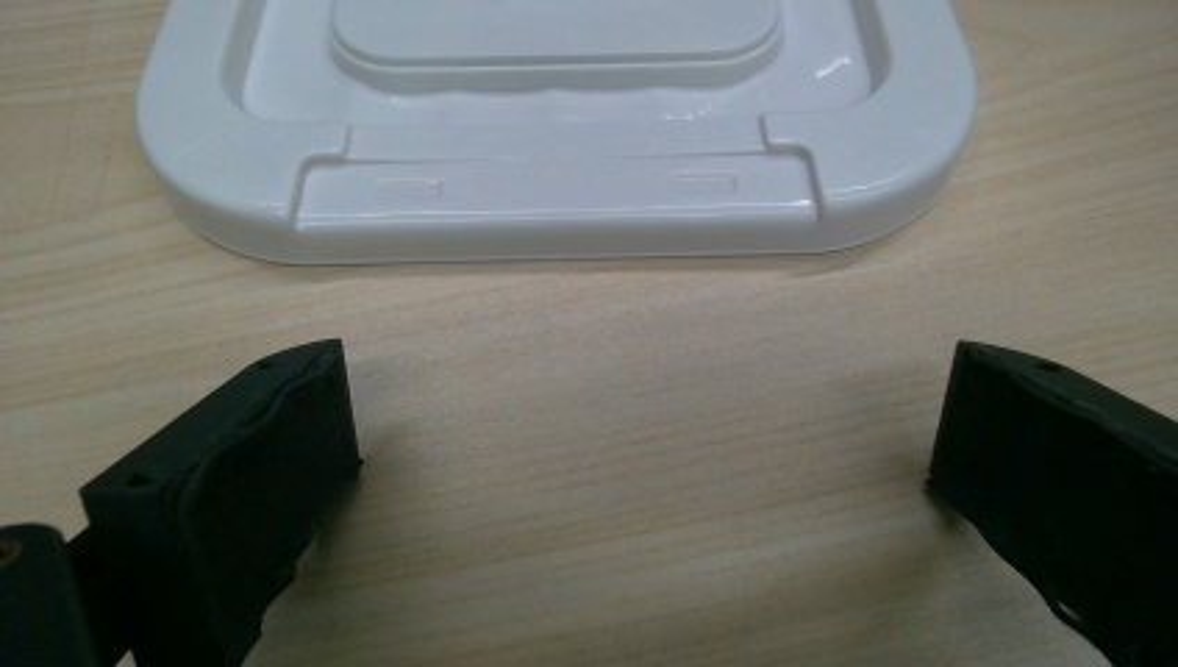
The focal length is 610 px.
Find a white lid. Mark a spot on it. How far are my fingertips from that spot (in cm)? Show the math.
Where the fingertips would meet: at (640, 373), depth: about 11.4 cm
White lid: at (557, 126), depth: about 12.1 cm
Forward = object depth - fingertip depth = 12.1 - 11.4 = 0.7 cm
Right of the fingertips: about -1.6 cm
Down from the fingertips: about -4.9 cm
Straight-line distance = sqrt(forward^2 + right^2 + down^2) = sqrt(0.7^2 + (-1.6)^2 + (-4.9)^2) = 5.2 cm
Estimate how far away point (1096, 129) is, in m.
0.13
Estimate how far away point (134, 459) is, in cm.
6.0
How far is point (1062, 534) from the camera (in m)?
0.07
